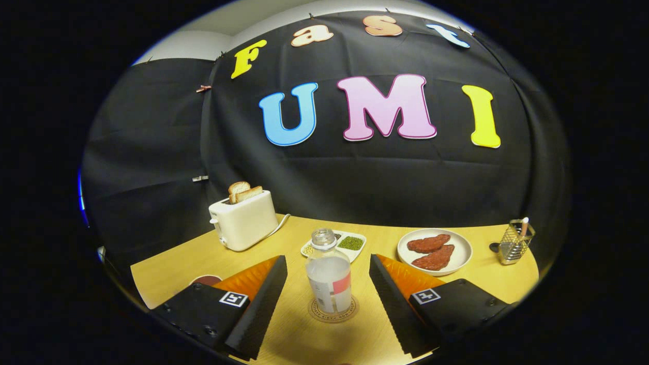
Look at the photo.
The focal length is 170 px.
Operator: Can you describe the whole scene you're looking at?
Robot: I see a light wooden table in front of a black curtain decorated with large colourful letters. On the table are a toaster holding bread, a clear bottle, a cup on a coaster, a dish with something green, a plate of reddish-brown meat-like pieces and a metal grater. The two jaws of my gripper reach in from the bottom of the view.
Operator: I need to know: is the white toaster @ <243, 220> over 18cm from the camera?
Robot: Yes.
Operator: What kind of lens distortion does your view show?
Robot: Strong fisheye distortion with dark, rounded edges.
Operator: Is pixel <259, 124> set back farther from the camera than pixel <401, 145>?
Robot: Yes.
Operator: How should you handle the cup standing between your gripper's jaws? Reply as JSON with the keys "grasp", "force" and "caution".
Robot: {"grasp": "close both jaws evenly around the sides", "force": "gentle", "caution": "keep it upright and avoid knocking the bottle behind it"}
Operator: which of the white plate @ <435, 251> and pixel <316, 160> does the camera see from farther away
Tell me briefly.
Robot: Pixel <316, 160> is deeper.
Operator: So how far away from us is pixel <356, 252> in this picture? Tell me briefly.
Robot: Close to 39.0cm.
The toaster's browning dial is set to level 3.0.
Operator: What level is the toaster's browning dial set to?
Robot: The toaster's browning dial is set to level 3.0.
